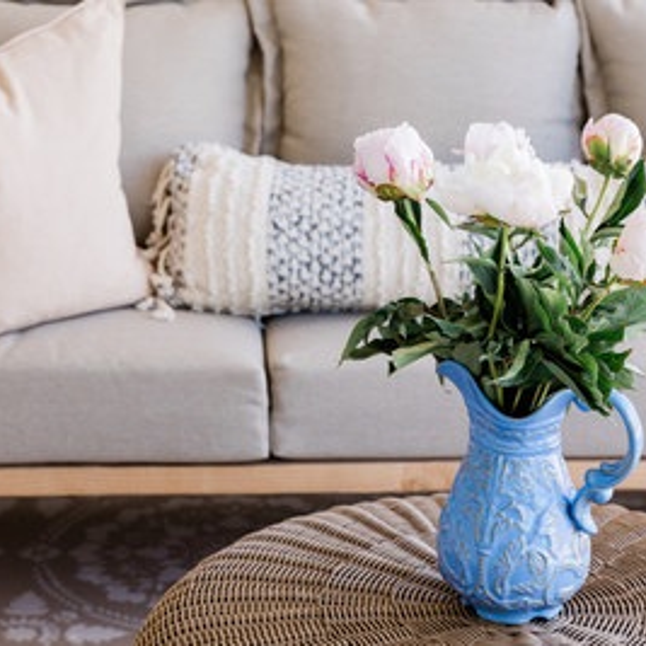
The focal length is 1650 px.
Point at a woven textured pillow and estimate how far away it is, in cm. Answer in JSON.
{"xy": [376, 262], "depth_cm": 234.9}
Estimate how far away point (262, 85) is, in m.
2.635
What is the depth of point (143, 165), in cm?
250.8
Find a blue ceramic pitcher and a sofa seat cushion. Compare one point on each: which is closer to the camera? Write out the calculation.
Blue ceramic pitcher: pixel (523, 506), depth ≈ 167.3 cm
Sofa seat cushion: pixel (68, 398), depth ≈ 222.7 cm
Comparison: 167.3 < 222.7
Answer: blue ceramic pitcher
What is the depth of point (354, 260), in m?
2.351
